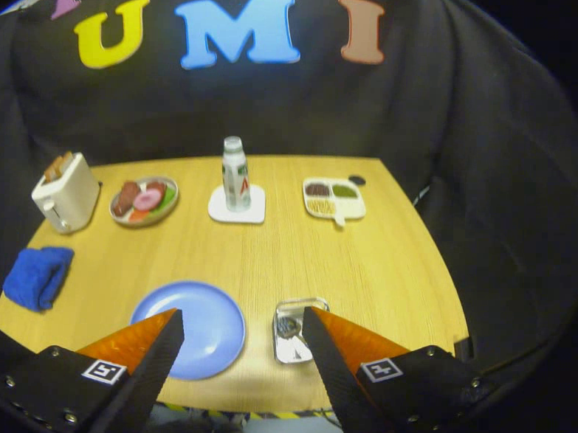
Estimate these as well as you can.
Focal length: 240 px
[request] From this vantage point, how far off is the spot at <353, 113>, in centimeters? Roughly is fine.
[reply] approx. 68 cm
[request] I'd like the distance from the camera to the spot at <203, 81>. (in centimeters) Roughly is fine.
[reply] approx. 58 cm
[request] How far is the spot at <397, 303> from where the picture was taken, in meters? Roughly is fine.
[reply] approx. 0.42 m
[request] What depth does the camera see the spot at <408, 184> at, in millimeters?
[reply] approx. 894 mm
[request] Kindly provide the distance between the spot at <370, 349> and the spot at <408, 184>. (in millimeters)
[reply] approx. 945 mm
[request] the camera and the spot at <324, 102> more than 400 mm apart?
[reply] yes
